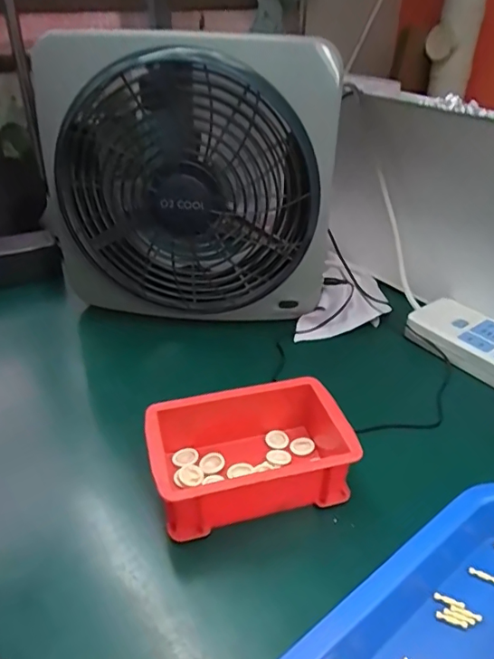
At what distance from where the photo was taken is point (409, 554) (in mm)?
323

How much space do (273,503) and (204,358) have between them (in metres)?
0.306

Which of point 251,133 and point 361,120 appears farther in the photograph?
point 361,120

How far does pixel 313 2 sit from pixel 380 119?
1.827 metres

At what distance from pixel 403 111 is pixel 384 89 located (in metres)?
0.313

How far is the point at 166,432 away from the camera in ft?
1.372

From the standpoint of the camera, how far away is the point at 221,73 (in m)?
0.478

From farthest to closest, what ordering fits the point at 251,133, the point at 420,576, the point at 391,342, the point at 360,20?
the point at 360,20 → the point at 391,342 → the point at 251,133 → the point at 420,576

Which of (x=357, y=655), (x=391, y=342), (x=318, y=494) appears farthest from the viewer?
(x=391, y=342)

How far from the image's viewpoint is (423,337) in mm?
567

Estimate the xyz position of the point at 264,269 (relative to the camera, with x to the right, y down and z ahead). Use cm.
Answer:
(2.0, -6.9, 58.3)

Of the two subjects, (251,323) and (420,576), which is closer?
(420,576)

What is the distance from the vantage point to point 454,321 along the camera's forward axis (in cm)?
57.1

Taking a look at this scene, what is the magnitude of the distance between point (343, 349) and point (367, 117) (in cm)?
28.0

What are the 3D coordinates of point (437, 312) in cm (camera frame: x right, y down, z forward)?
(21.9, -1.9, 58.5)

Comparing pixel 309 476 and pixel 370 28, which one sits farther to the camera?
pixel 370 28

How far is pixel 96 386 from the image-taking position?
0.731 m

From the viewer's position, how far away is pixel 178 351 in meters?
0.666

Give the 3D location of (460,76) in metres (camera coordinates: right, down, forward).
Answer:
(0.939, -1.115, 2.239)

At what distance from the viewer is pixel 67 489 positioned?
0.870 m

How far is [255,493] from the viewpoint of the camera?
361 mm

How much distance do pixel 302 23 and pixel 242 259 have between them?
1.876 meters

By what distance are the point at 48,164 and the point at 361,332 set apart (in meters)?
0.394
